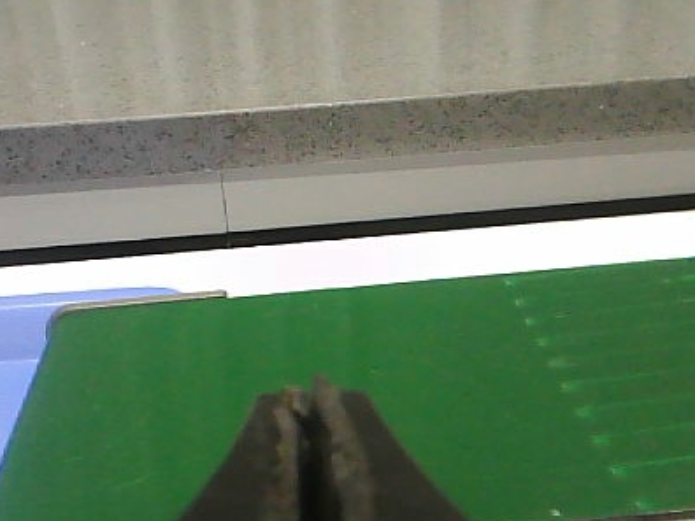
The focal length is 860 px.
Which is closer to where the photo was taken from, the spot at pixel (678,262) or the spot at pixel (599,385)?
Going with the spot at pixel (599,385).
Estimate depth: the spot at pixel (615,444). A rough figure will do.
Estimated at 28 centimeters.
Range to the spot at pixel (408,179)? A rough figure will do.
Looks like 57 centimeters.
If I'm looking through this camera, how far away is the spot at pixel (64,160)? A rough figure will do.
53 centimeters from the camera.
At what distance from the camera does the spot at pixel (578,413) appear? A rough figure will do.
30 centimeters.
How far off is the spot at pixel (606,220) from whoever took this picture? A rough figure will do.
Somewhere near 57 centimeters.
